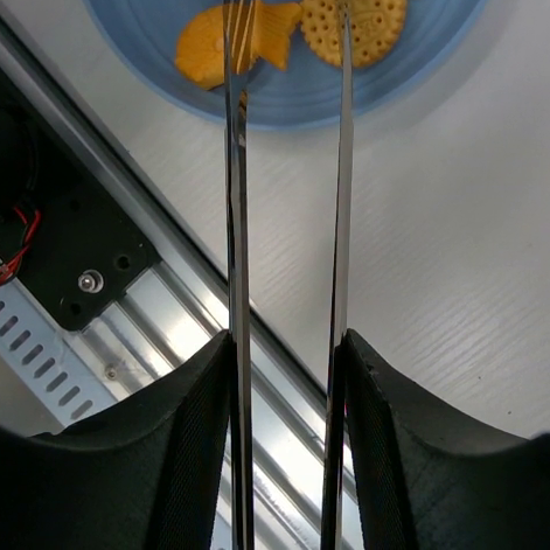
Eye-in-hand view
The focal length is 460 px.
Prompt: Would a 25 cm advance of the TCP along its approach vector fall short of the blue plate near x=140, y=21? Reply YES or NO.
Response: NO

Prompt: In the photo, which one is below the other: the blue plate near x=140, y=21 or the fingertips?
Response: the fingertips

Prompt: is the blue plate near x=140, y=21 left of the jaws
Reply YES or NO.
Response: YES

